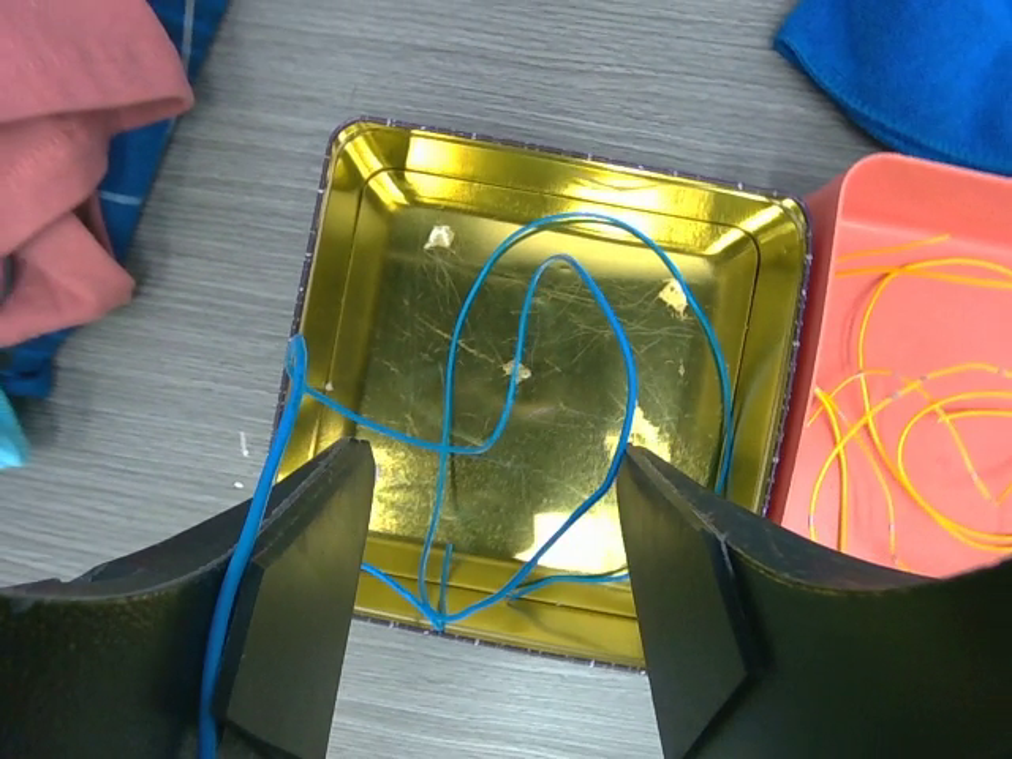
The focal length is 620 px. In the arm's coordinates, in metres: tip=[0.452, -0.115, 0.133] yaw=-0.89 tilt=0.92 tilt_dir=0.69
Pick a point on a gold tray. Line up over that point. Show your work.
Gold tray: at (381, 293)
Where the gripper would land: (496, 438)
Offset right in the picture ≈ -0.048 m
Offset up in the picture ≈ 0.061 m
Picture right, in the arm's axes = (cos(yaw), sin(yaw)) = (cos(-0.89), sin(-0.89)) = (0.629, -0.777)
Picture up, in the arm's axes = (-sin(yaw), cos(yaw)) = (0.777, 0.629)
Move = offset right * picture right + offset up * picture up = -0.048 * (0.629, -0.777) + 0.061 * (0.777, 0.629) = (0.017, 0.076) m
New position = tip + move = (0.452, -0.115) + (0.017, 0.076) = (0.469, -0.039) m
Distance to move = sqrt(0.017^2 + 0.076^2) = 0.078 m
Lined up before the move (within 0.02 m)? 0.078 >= 0.02, so no
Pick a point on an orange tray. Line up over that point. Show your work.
Orange tray: at (897, 212)
Where the gripper would land: (496, 438)
Offset right in the picture ≈ 0.159 m
Offset up in the picture ≈ 0.091 m
Picture right, in the arm's axes = (cos(yaw), sin(yaw)) = (cos(-0.89), sin(-0.89)) = (0.629, -0.777)
Picture up, in the arm's axes = (-sin(yaw), cos(yaw)) = (0.777, 0.629)
Move = offset right * picture right + offset up * picture up = 0.159 * (0.629, -0.777) + 0.091 * (0.777, 0.629) = (0.171, -0.066) m
New position = tip + move = (0.452, -0.115) + (0.171, -0.066) = (0.623, -0.181) m
Distance to move = sqrt(0.171^2 + (-0.066)^2) = 0.183 m
Lined up before the move (within 0.02 m)? 0.183 >= 0.02, so no
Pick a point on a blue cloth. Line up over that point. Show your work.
Blue cloth: at (919, 70)
Where the gripper would land: (496, 438)
Offset right in the picture ≈ 0.159 m
Offset up in the picture ≈ 0.141 m
Picture right, in the arm's axes = (cos(yaw), sin(yaw)) = (cos(-0.89), sin(-0.89)) = (0.629, -0.777)
Picture up, in the arm's axes = (-sin(yaw), cos(yaw)) = (0.777, 0.629)
Move = offset right * picture right + offset up * picture up = 0.159 * (0.629, -0.777) + 0.141 * (0.777, 0.629) = (0.210, -0.035) m
New position = tip + move = (0.452, -0.115) + (0.210, -0.035) = (0.662, -0.150) m
Distance to move = sqrt(0.210^2 + (-0.035)^2) = 0.213 m
Lined up before the move (within 0.02 m)? 0.213 >= 0.02, so no
